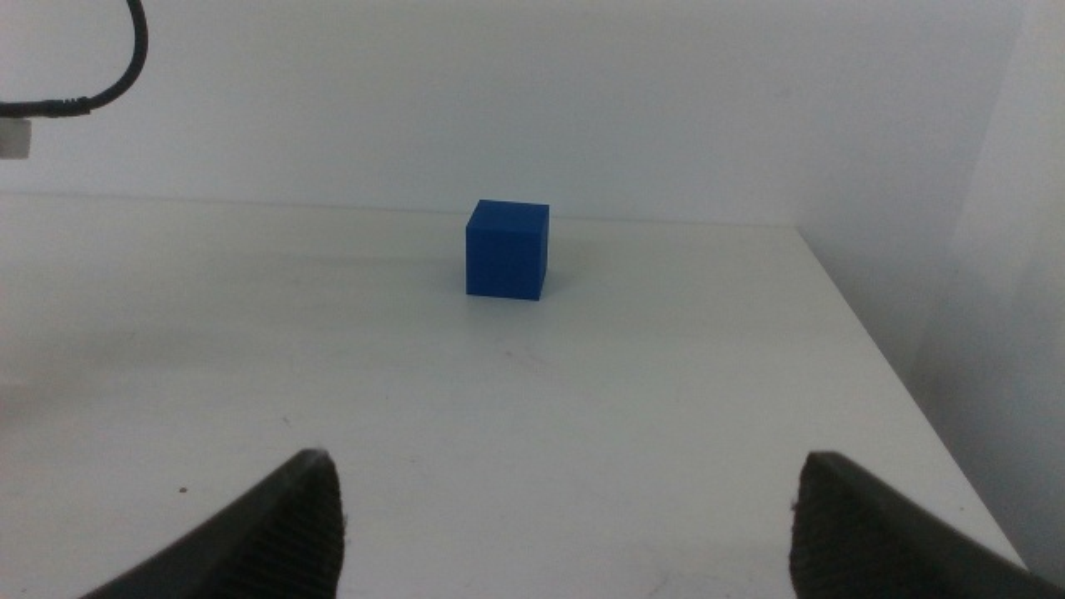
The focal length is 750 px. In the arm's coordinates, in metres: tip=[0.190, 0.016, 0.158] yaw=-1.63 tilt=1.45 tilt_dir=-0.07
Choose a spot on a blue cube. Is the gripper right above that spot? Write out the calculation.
Blue cube: at (508, 248)
Going straight down, the gripper lands: below the picture
Offset right in the picture ~ -0.018 m
Offset up in the picture ~ 0.359 m
Picture right, in the arm's axes = (cos(yaw), sin(yaw)) = (cos(-1.63), sin(-1.63)) = (-0.059, -0.998)
Picture up, in the arm's axes = (-sin(yaw), cos(yaw)) = (0.998, -0.059)
Move = offset right * picture right + offset up * picture up = -0.018 * (-0.059, -0.998) + 0.359 * (0.998, -0.059) = (0.359, -0.003) m
New position = tip + move = (0.190, 0.016) + (0.359, -0.003) = (0.549, 0.013) m
Length of the move = sqrt(0.359**2 + (-0.003)**2) = 0.359 m
Lined up (within 0.02 m)? 0.359 >= 0.02, so no
